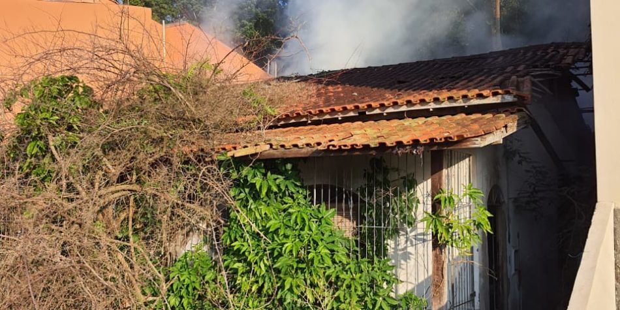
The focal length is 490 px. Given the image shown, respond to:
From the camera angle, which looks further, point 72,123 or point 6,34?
point 6,34

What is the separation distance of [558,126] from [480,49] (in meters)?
12.6

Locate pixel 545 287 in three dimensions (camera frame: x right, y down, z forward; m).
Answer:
(4.55, 2.56, 9.45)

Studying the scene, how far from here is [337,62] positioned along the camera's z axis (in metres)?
23.2

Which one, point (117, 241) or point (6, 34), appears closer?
point (117, 241)

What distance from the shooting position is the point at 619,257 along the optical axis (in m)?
4.81

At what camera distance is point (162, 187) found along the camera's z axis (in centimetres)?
607

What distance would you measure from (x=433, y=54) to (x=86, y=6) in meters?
15.9

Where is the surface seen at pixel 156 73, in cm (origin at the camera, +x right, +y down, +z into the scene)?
(-195, -104, 620)

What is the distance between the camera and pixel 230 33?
22.9 meters

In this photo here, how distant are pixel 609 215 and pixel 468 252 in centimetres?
168

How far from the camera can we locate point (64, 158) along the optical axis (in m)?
5.93

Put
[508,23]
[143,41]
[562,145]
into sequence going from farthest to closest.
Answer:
[508,23]
[562,145]
[143,41]

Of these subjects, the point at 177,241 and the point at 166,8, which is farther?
the point at 166,8

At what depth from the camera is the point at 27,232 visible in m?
5.41

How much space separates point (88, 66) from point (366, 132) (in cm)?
373

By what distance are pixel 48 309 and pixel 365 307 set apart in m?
3.56

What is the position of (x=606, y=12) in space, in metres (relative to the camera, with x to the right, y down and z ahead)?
(3.08, -1.49, 5.07)

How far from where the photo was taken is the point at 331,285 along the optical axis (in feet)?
18.6

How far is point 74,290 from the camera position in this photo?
18.1 ft

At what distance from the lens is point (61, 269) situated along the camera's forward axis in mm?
5371

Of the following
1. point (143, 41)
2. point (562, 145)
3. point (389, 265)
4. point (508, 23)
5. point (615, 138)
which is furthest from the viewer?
point (508, 23)

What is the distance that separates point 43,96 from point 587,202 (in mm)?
8083
